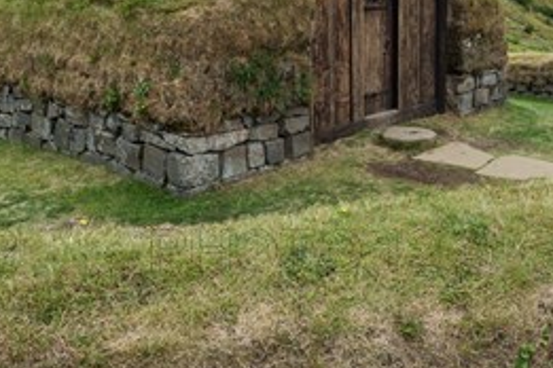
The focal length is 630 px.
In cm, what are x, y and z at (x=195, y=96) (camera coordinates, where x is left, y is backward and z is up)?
(103, -843, 118)

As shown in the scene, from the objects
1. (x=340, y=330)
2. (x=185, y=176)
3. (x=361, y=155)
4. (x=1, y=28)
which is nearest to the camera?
(x=340, y=330)

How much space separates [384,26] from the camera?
11.7 meters

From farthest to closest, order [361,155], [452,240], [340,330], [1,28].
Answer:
[1,28] → [361,155] → [452,240] → [340,330]

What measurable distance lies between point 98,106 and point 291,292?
7060 millimetres

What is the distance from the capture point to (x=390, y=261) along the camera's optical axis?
386cm

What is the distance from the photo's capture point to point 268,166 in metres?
9.55

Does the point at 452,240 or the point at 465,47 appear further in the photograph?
the point at 465,47

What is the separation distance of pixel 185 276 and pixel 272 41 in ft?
19.1

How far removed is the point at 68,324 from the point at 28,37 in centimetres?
921

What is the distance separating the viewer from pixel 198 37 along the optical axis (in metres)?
8.44

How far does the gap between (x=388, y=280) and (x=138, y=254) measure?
154 centimetres

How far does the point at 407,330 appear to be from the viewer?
3258 mm

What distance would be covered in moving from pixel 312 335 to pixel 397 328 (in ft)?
1.47

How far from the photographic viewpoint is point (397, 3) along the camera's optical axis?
11728mm

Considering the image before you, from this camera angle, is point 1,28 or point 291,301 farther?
point 1,28

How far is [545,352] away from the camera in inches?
129

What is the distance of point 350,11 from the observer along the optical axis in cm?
1081

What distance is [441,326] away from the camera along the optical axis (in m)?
3.28

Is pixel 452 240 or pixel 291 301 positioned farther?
pixel 452 240

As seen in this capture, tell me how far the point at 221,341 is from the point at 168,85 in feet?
19.2

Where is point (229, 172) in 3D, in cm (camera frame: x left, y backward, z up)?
(62, -901, 18)

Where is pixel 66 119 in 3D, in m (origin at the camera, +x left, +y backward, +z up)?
(3.34, -10.69, 1.08)
